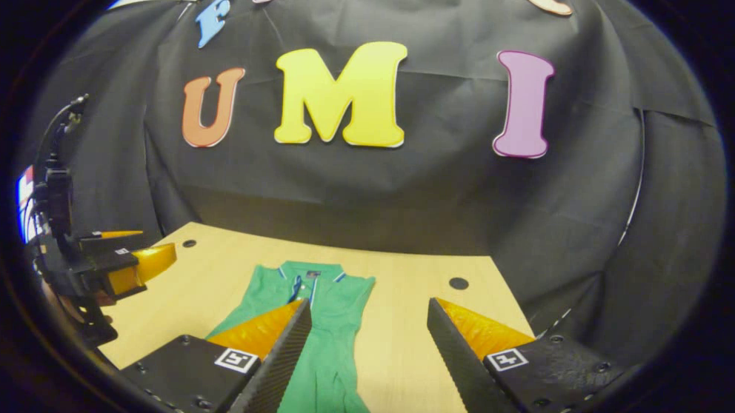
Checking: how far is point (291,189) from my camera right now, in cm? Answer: Around 63.0cm.
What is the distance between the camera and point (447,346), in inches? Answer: It's roughly 3.9in from the lens.
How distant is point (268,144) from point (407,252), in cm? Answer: 53.9cm or so.
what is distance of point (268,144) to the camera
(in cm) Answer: Looks like 59.8cm.
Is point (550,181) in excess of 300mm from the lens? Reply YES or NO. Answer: YES.
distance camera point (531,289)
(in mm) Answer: About 557mm.
